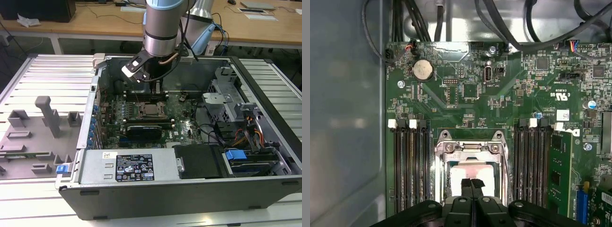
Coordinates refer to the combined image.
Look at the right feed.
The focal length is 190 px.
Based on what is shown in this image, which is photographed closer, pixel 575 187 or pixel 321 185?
pixel 321 185

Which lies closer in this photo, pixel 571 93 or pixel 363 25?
pixel 363 25

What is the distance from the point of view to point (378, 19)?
18.0 cm

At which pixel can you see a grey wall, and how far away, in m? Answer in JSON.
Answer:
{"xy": [348, 118], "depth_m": 0.137}

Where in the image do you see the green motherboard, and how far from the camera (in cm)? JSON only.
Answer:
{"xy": [466, 89], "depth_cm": 19.4}

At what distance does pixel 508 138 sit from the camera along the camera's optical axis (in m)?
0.194

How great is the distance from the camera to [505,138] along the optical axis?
0.638 feet

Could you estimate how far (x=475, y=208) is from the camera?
0.375ft

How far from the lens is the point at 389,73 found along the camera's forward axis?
0.195 meters

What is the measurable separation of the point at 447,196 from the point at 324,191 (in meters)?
0.111

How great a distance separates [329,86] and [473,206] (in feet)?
0.386

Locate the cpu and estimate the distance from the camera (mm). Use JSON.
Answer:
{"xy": [468, 171], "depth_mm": 187}

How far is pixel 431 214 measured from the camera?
10.0 centimetres

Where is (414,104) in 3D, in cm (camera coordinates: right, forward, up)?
(-4.7, 19.5, 1.1)

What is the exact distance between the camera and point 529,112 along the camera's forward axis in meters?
0.193

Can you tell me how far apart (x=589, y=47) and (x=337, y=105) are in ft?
0.769

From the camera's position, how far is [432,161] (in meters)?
0.195

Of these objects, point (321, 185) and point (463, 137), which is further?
point (463, 137)

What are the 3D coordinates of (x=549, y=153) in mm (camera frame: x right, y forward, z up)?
(89, 186, -38)

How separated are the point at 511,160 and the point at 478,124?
50 millimetres
